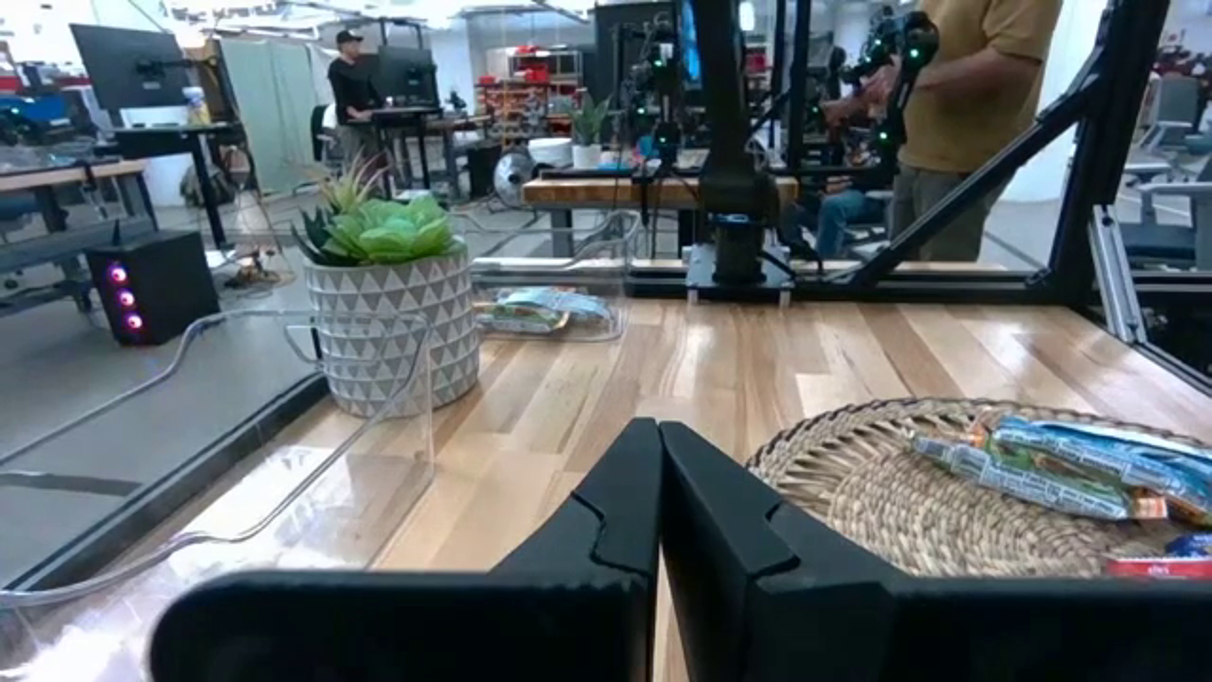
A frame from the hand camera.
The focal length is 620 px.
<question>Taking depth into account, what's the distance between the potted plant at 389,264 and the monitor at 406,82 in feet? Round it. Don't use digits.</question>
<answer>seventeen feet</answer>
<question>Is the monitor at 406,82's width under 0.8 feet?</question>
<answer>nope</answer>
